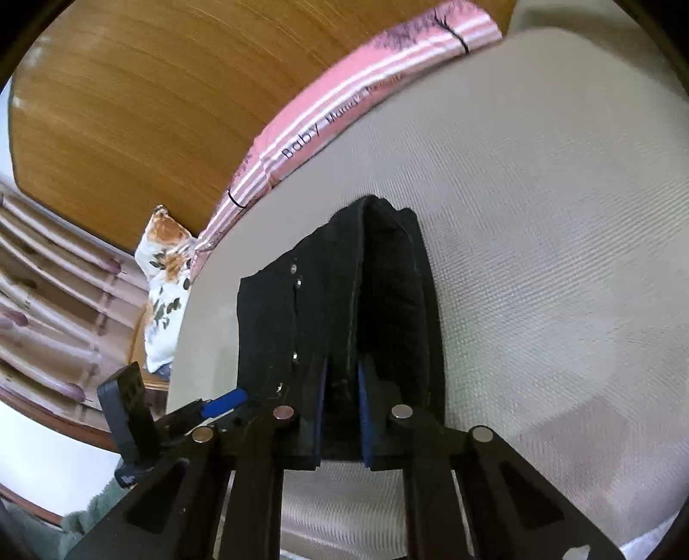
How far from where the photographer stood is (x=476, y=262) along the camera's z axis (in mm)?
177

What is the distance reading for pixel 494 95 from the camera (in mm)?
214

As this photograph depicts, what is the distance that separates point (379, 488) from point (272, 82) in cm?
73.2

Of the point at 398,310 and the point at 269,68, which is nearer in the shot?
the point at 398,310

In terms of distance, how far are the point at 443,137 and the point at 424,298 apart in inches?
7.81

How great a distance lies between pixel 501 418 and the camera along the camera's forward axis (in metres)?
0.124

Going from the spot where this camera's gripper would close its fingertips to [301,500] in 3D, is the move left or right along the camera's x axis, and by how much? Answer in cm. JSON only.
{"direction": "left", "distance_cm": 3.9}

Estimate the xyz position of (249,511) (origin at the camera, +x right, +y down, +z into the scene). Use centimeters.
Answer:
(-2.1, 4.9, 4.2)

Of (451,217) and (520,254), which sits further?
(451,217)

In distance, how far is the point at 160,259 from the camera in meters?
0.892

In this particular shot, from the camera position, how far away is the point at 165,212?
2.674 feet

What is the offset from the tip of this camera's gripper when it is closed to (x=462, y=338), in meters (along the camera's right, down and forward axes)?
(0.079, -0.006, 0.035)

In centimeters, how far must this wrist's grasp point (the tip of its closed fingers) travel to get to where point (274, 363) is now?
14.9

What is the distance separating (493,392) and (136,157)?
100.8 cm

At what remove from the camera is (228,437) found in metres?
0.071

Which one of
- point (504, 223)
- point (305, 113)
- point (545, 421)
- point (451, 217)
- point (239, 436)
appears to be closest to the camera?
point (239, 436)

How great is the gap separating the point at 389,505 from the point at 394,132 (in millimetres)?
412

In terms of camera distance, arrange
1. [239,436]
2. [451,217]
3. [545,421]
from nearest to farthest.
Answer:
[239,436] < [545,421] < [451,217]

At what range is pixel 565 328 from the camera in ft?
0.381

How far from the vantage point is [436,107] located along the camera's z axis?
0.908ft

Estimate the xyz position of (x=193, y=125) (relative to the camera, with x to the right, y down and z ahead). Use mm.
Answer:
(-409, -459, 542)

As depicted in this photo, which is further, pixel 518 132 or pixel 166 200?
pixel 166 200

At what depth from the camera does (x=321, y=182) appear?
1.310 feet

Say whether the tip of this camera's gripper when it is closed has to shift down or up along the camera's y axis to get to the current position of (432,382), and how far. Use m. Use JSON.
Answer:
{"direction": "down", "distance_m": 0.021}

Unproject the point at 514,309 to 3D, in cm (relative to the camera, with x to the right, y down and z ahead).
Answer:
(11.0, 1.1, 14.5)

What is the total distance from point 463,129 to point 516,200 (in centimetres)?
12.4

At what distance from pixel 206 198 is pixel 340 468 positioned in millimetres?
888
